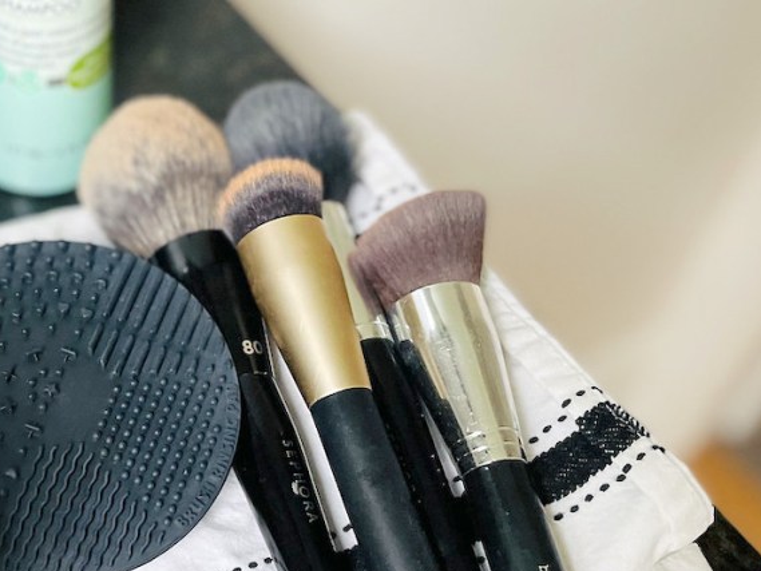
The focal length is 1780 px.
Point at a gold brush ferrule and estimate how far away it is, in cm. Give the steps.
Position in the image: (304, 304)
Edges: (272, 221), (339, 392)
Size in the image = √((339 − 272)² + (392 − 221)²) = 184 px
Real size ≈ 4.2 cm
Distance = focal length × real size / size in the image = 1780 × 4.2 / 184 = 40.6 cm
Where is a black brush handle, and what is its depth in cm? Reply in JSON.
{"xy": [294, 518], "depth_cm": 38.2}
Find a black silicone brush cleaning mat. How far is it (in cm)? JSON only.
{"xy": [51, 411], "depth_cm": 38.7}
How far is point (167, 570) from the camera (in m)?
0.389
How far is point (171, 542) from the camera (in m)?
0.380
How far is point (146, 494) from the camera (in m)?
0.383
